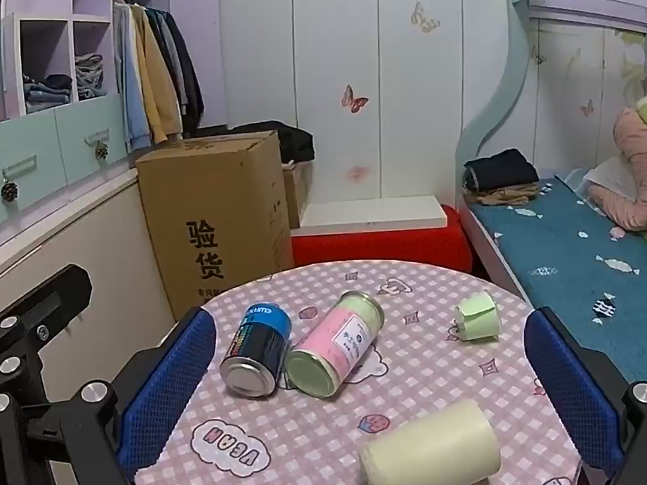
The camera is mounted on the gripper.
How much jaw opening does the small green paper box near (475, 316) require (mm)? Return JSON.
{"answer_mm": 57}
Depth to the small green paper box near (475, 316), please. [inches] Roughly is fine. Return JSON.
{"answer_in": 18}
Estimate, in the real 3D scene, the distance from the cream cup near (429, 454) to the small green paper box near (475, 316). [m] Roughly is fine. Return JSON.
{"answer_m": 0.23}
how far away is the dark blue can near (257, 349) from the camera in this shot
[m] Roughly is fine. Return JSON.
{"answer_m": 0.40}
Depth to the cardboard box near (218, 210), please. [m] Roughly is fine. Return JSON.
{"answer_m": 1.20}
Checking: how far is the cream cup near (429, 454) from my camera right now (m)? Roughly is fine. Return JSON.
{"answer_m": 0.26}
